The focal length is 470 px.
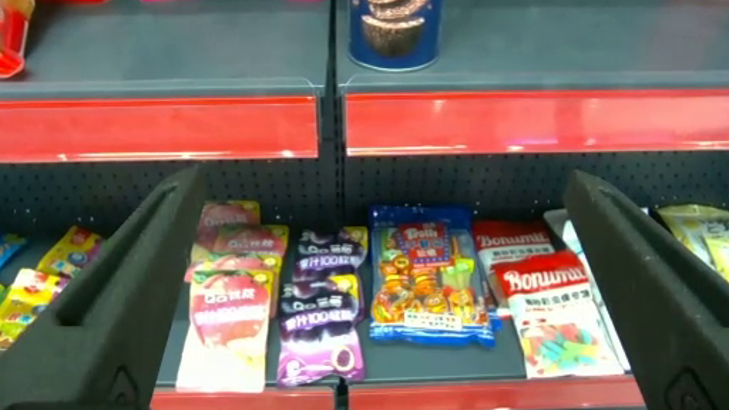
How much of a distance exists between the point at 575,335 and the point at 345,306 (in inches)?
12.10

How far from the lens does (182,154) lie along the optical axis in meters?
0.30

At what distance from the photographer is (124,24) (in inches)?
15.08

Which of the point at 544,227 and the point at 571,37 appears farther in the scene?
the point at 544,227

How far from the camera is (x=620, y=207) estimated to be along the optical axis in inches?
4.26

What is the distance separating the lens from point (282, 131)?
0.30 meters

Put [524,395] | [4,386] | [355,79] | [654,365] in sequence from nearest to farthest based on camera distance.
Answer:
[4,386], [654,365], [355,79], [524,395]

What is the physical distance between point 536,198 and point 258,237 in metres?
0.47

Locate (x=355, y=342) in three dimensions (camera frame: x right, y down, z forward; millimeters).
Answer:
(-10, 180, 599)

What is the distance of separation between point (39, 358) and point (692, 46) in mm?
421

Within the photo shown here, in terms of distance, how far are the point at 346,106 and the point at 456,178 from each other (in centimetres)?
47.6

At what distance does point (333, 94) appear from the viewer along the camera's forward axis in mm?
312

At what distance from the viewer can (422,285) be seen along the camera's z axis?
646 millimetres

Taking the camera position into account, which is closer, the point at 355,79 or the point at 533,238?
the point at 355,79

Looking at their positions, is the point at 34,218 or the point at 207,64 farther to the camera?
the point at 34,218

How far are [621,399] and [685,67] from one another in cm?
46.7

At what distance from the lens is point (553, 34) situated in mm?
355

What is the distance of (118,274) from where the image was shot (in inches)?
3.44

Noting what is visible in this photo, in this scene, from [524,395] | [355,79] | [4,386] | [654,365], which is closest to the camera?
[4,386]

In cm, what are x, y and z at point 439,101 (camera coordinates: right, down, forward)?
(4.8, -6.5, 29.2)

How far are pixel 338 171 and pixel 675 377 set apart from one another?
648 mm

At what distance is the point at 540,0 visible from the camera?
1.375ft

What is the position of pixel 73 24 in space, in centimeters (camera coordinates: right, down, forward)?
(-24.5, -15.2, 38.2)
